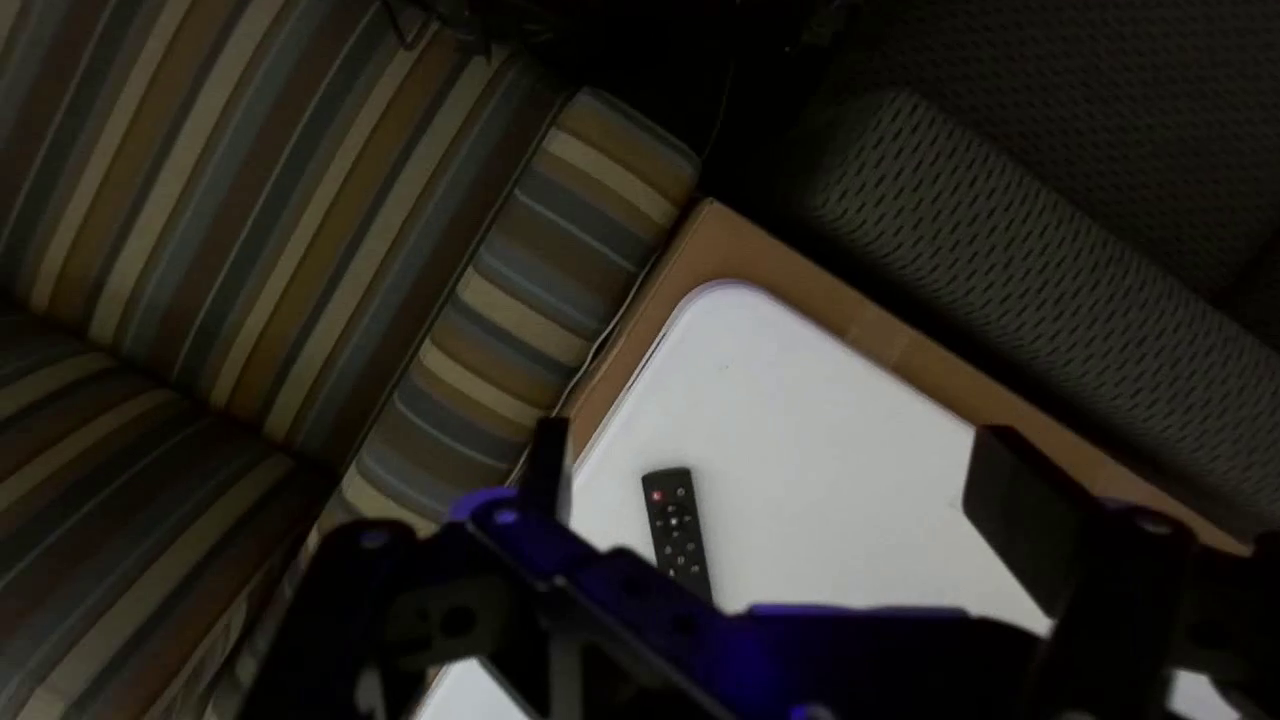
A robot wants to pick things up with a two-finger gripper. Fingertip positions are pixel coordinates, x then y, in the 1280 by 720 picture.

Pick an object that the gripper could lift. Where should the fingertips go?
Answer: [[638, 528], [710, 514]]

